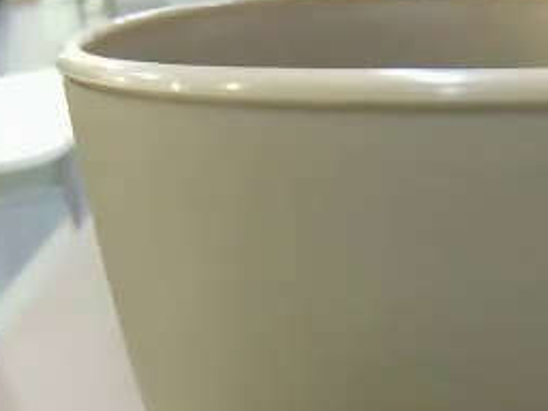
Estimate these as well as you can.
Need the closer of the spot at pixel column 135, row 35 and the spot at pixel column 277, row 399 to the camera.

spot at pixel column 277, row 399

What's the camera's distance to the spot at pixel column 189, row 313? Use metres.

0.070

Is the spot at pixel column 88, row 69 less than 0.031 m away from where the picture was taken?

No.

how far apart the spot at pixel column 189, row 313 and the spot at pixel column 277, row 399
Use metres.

0.011

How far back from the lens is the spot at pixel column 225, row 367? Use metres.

0.070

